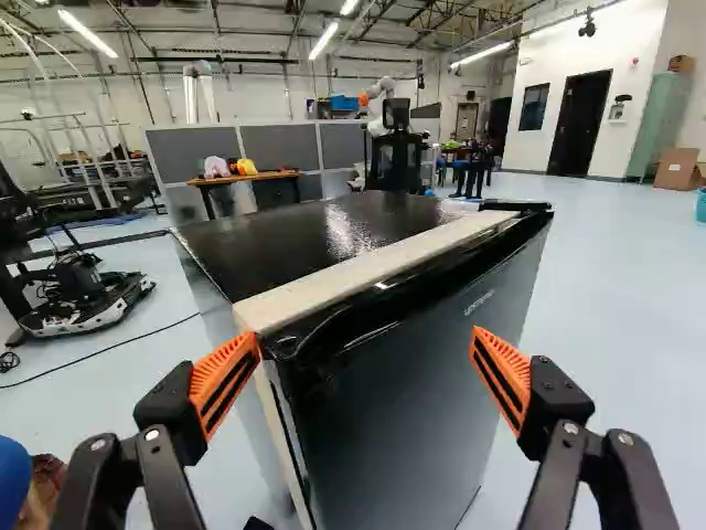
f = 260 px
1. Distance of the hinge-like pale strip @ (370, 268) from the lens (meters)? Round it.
roughly 0.2 metres
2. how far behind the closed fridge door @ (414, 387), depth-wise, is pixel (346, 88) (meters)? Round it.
roughly 7.1 metres
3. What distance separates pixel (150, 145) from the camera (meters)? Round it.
roughly 2.4 metres
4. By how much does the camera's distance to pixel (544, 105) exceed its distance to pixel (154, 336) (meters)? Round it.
roughly 4.7 metres
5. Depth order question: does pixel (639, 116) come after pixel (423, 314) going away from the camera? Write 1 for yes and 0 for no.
1
